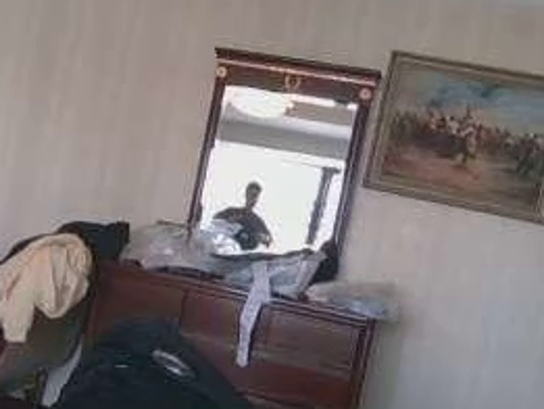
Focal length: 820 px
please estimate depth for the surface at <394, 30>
About 373.6 cm.
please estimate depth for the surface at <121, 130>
About 393.6 cm.
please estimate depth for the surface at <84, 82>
About 399.1 cm.
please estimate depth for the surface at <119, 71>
About 396.1 cm.
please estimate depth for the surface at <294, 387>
About 319.9 cm.
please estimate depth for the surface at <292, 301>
About 323.3 cm.
